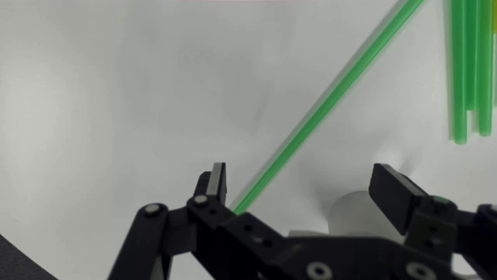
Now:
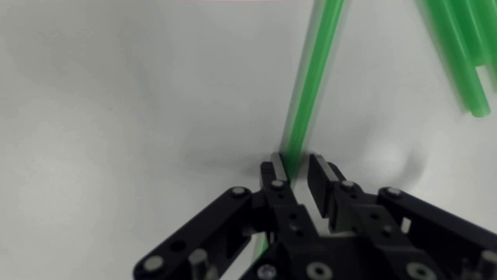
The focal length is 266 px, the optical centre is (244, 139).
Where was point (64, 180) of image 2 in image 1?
[157, 106]
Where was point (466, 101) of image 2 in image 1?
[454, 132]
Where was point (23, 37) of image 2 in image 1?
out of view
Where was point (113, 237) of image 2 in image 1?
[169, 163]
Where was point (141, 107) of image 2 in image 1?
[245, 69]
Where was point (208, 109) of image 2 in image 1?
[290, 85]
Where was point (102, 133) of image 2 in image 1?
[207, 79]
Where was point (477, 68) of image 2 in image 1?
[467, 111]
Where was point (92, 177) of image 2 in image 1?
[180, 110]
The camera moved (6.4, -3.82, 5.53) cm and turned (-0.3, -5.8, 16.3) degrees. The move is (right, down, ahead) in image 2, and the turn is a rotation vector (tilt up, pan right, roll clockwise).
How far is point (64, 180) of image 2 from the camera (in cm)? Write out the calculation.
Match in image 1: (157, 106)
Lens distortion: small
Corrected for the turn = (157, 106) rotated by (0.3, 5.8, -16.3) degrees = (180, 127)
Parallax in x = 180 − 64 = 116 px
Pixels from centre = 180 − 244 = -64 px
Depth = (focal length × move right − pixels from centre × move ahead) ÷ parallax = (266 × 6.4 − (-64) × 5.53) ÷ 116 = (1702.4 − (-353.92)) ÷ 116 = 2056.32 ÷ 116 = 17.7 cm
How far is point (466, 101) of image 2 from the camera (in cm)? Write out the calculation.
Match in image 1: (454, 132)
Lens distortion: small
Corrected for the turn = (454, 132) rotated by (0.3, 5.8, -16.3) degrees = (490, 62)
Parallax in y = 62 − 101 = -39 px
Pixels from centre = 62 − 139 = -77 px
Depth = (focal length × move down − pixels from centre × move ahead) ÷ parallax = (266 × (-3.82) − (-77) × 5.53) ÷ (-39) = (-1016.12 − (-425.81)) ÷ (-39) = -590.31 ÷ (-39) = 15.1 cm
